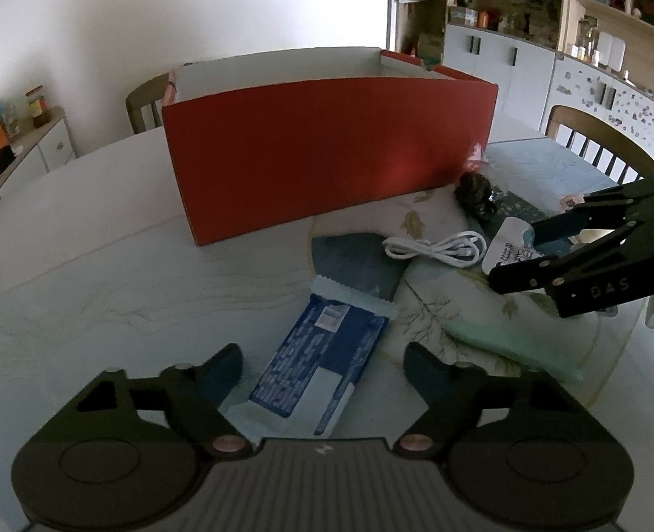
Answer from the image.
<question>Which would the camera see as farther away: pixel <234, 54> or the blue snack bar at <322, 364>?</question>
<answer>pixel <234, 54></answer>
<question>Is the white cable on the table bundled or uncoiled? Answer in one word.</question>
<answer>Bundled</answer>
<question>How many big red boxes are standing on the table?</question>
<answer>There is one big red box on the table.</answer>
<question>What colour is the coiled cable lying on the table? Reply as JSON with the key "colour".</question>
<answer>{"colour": "white"}</answer>
